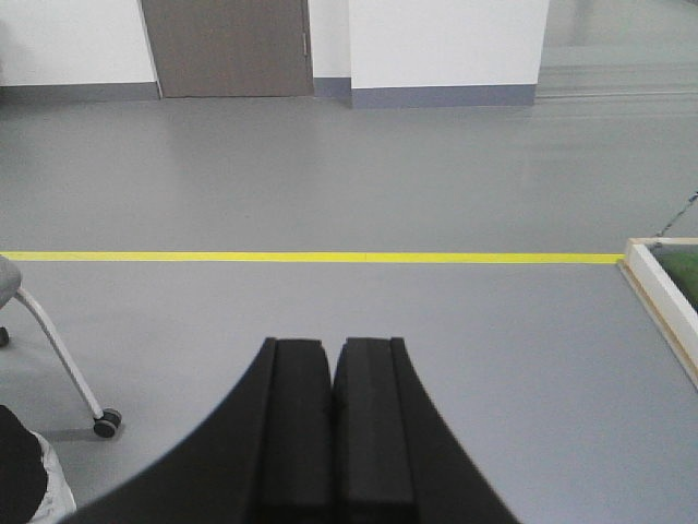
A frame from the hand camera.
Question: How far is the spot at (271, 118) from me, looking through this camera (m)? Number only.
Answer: 2.91

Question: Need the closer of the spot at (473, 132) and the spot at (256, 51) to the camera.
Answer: spot at (473, 132)

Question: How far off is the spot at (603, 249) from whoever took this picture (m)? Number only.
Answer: 1.68

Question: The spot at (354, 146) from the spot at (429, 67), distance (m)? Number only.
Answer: 0.67

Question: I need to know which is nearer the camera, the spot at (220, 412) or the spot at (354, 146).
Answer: spot at (220, 412)

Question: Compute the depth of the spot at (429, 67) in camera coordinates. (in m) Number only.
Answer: 2.79

